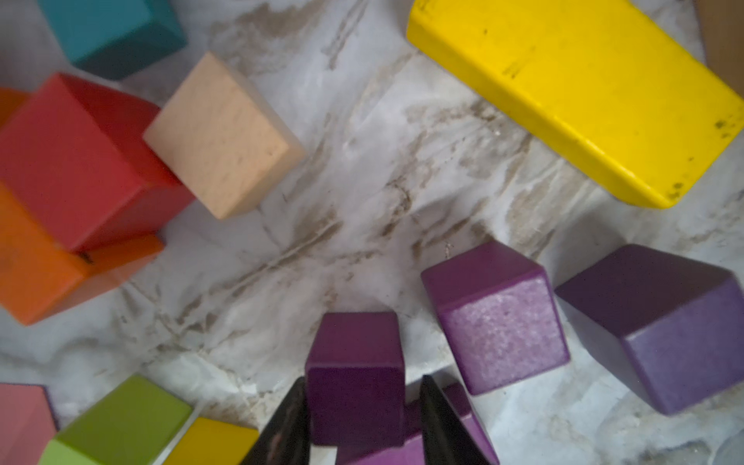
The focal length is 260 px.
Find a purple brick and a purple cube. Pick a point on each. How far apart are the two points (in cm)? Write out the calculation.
Purple brick: pixel (355, 367), depth: about 7.3 cm
Purple cube: pixel (489, 291), depth: about 7.2 cm
Gap in the image plane: about 4.2 cm
Depth gap = 7.3 - 7.2 = 0.1 cm
Total distance = sqrt(gap in the image plane^2 + depth gap^2) = sqrt(4.2^2 + 0.1^2) = 4.2 cm
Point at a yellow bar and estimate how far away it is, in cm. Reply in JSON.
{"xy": [577, 66], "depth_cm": 6.7}
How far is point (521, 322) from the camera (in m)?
0.073
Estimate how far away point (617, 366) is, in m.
0.081
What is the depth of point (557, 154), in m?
0.084
